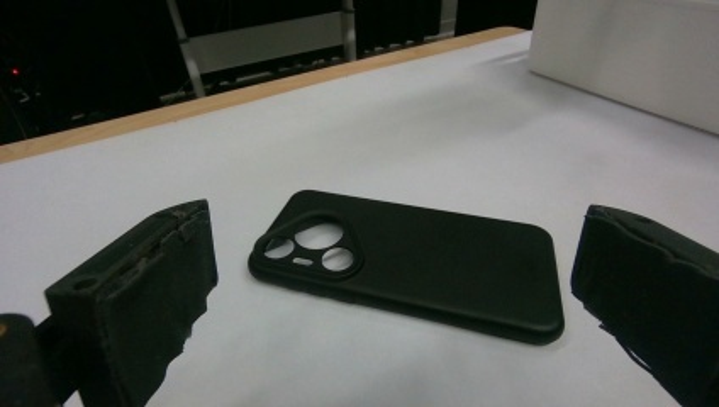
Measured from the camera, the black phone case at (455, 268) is 20 centimetres away.
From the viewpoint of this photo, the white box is 34 centimetres away.
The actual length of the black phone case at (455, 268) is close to 16 centimetres.
